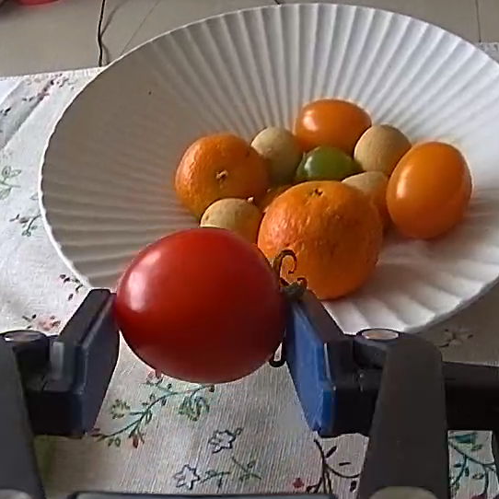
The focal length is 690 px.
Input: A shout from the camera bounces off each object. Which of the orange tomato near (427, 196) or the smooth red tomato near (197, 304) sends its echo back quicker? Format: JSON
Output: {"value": "the smooth red tomato"}
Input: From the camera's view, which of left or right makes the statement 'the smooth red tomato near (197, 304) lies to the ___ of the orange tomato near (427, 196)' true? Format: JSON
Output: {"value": "left"}
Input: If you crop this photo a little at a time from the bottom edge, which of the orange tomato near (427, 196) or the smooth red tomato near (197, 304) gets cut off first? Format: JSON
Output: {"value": "the smooth red tomato"}
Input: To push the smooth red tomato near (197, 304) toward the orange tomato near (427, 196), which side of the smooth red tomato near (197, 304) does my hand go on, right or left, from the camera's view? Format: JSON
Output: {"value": "left"}
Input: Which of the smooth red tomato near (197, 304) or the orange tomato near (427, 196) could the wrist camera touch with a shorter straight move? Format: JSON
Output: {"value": "the smooth red tomato"}
